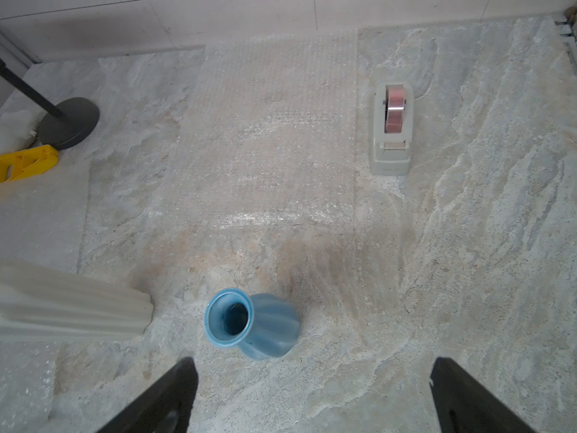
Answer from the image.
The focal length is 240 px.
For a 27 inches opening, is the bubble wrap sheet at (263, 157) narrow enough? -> yes
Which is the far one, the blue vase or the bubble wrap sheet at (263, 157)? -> the bubble wrap sheet
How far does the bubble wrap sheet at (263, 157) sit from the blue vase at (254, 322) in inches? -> ~10.5 inches
